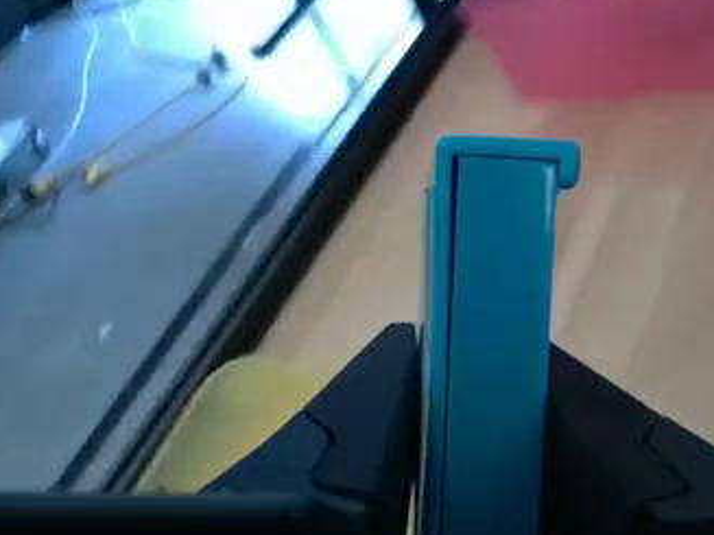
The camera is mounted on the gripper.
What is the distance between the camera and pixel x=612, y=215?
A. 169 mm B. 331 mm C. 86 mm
B
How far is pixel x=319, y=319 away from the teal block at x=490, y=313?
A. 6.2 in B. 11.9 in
B
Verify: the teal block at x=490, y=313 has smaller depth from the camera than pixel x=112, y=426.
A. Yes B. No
A
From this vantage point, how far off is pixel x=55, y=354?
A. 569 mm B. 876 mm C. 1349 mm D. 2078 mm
D
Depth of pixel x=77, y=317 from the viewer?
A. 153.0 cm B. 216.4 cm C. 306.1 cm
B
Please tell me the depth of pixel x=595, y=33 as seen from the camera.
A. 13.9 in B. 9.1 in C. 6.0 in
A
